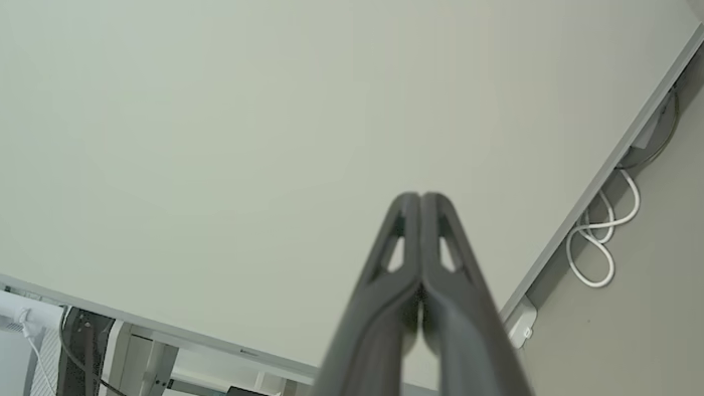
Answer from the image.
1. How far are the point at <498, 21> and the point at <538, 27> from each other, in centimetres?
around 5.8 cm
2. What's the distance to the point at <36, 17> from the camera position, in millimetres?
around 716 mm
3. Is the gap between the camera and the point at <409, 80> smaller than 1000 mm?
yes
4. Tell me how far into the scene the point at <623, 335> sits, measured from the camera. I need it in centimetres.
around 69.7 cm
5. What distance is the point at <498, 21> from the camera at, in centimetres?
around 65.9 cm
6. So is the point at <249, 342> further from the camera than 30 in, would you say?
yes
